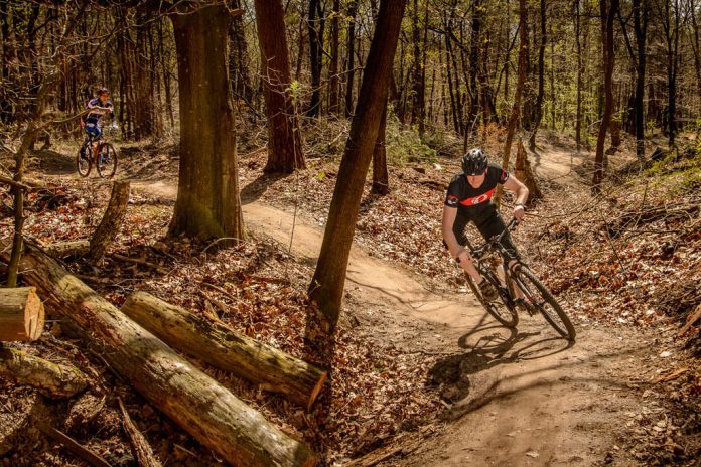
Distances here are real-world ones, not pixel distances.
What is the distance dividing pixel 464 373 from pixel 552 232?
709cm

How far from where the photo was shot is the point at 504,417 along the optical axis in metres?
4.99

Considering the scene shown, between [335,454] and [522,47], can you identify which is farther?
[522,47]

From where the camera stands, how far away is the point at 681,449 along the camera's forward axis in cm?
395

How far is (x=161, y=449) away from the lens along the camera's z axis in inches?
185

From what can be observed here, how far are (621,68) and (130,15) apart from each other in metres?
35.1

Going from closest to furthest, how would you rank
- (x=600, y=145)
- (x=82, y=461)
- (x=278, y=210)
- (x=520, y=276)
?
(x=82, y=461)
(x=520, y=276)
(x=278, y=210)
(x=600, y=145)

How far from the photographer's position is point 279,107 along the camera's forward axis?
13133 millimetres

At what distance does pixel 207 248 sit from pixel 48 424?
12.0 ft

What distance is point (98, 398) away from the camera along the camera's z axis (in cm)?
493

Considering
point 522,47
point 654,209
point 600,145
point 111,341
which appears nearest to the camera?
point 111,341

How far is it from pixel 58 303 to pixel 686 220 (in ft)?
31.6

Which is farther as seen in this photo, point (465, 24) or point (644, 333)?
point (465, 24)

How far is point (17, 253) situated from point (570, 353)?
21.4 ft

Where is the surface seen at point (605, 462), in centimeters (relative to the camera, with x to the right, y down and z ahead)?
(211, 189, 400)

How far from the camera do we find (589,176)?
22.6 metres

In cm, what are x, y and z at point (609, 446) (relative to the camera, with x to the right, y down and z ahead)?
(223, 183, 416)

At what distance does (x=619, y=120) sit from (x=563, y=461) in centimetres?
2947

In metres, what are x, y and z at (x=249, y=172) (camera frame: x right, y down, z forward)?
(-2.97, -1.79, 14.22)

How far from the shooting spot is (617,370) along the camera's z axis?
5.36 metres

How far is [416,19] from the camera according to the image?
2325cm

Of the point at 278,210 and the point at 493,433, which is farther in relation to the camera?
the point at 278,210

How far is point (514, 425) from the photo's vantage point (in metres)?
4.80
